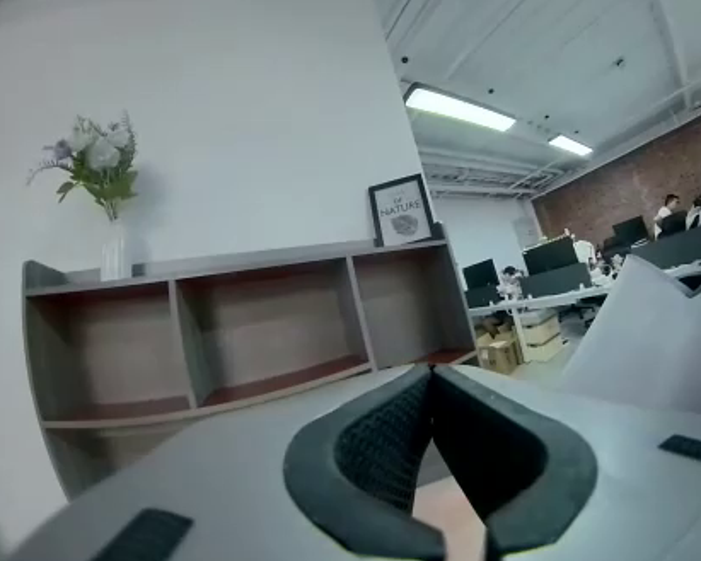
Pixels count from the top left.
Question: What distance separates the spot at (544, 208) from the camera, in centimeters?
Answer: 430 centimeters

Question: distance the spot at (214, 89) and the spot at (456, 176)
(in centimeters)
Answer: 397 centimeters

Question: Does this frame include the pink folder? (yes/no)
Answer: No

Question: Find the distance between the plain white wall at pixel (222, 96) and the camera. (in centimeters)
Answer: 61 centimeters

